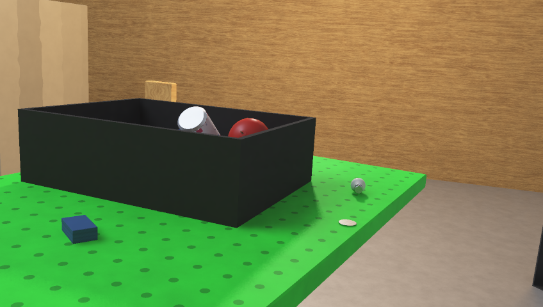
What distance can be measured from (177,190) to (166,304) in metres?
0.252

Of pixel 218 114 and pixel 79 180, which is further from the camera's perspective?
pixel 218 114

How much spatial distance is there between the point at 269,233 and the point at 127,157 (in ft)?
0.779

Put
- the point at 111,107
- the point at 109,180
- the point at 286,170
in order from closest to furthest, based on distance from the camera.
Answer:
the point at 109,180 → the point at 286,170 → the point at 111,107

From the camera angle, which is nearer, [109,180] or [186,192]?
[186,192]

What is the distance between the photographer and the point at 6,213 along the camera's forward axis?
0.659 metres

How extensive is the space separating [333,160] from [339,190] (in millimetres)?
262

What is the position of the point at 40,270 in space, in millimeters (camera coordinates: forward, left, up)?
(503, 235, -120)

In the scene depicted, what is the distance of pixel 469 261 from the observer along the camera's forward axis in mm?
2269

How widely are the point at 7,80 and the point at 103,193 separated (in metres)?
2.235

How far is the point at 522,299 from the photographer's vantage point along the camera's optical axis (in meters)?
1.936

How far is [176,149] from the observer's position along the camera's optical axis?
2.219ft

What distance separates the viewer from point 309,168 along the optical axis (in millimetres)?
908

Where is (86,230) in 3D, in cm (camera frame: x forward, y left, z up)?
(58.0, 21.7, -9.1)

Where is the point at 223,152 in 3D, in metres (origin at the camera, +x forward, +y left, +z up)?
(0.647, 0.063, 0.001)

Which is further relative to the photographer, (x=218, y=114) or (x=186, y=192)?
(x=218, y=114)

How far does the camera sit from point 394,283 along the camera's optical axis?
6.590ft

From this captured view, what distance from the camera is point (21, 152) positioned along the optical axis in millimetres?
800

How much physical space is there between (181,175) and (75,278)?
0.731 feet

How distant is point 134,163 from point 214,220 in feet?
0.487

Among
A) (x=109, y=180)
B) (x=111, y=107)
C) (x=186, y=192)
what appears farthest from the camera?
(x=111, y=107)

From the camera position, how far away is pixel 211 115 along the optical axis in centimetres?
98.2

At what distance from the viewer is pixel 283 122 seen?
0.922 meters
